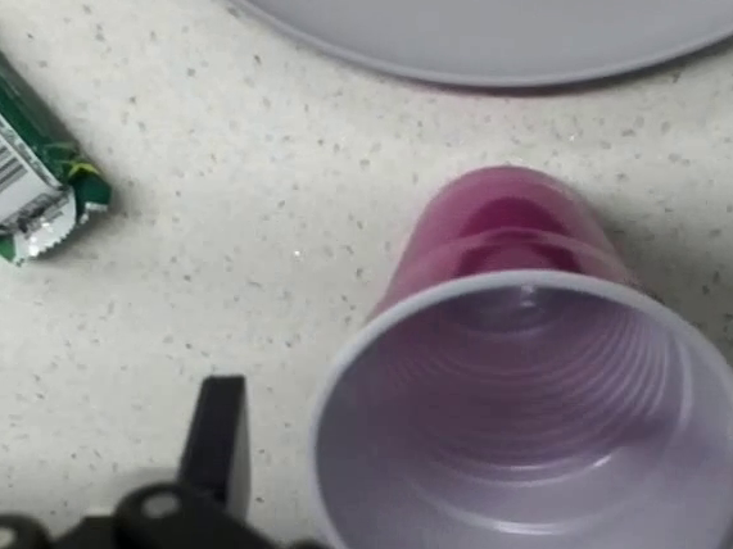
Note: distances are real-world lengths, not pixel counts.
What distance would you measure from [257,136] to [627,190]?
115mm

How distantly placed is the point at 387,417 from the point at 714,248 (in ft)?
0.413

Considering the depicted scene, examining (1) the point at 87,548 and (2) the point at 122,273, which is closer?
(1) the point at 87,548

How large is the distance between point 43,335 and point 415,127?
154 millimetres

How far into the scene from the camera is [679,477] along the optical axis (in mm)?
218

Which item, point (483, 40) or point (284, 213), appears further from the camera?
point (284, 213)

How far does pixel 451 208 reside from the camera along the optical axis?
263 mm

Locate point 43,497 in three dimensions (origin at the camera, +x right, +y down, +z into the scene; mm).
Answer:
(-128, 88, 363)

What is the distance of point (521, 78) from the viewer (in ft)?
0.863

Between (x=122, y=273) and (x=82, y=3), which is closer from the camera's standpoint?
(x=82, y=3)

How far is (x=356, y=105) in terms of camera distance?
28.7cm

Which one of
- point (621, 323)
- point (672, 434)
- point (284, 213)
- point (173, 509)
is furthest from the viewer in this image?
point (284, 213)

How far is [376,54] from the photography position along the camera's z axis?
0.266 m

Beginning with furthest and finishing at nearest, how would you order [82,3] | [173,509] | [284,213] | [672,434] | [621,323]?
[284,213]
[82,3]
[621,323]
[672,434]
[173,509]

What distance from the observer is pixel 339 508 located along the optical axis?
0.685 ft

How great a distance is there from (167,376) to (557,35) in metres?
0.177

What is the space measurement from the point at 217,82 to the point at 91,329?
10.2cm

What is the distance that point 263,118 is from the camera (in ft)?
0.955

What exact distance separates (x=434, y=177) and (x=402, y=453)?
0.095m

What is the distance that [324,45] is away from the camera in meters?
0.265

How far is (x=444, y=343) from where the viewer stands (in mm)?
282

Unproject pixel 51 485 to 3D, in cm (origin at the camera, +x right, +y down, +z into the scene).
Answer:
(-12.4, 8.3, 36.0)

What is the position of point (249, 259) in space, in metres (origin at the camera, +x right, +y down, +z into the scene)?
(-0.039, -0.005, 0.312)
